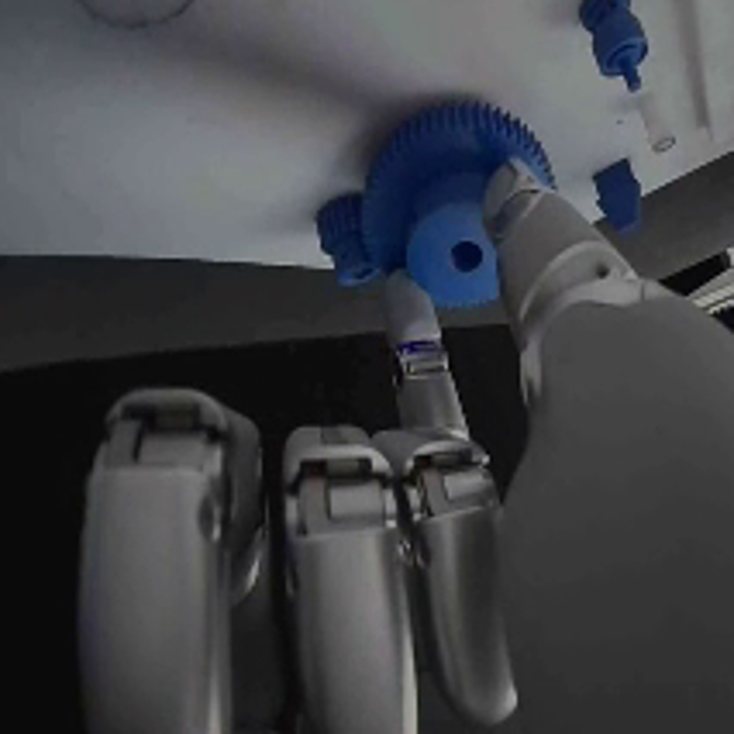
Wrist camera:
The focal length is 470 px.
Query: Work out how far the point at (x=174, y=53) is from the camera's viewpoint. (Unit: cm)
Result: ~8.5 centimetres.
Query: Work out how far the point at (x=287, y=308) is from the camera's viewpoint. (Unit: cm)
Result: ~27.1 centimetres.
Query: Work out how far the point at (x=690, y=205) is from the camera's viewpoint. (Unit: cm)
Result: ~27.0 centimetres.
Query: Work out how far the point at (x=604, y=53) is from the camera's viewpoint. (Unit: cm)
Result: ~8.9 centimetres.
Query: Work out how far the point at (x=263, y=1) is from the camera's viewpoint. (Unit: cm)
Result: ~8.0 centimetres.
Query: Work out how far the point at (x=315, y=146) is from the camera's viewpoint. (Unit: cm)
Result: ~12.9 centimetres.
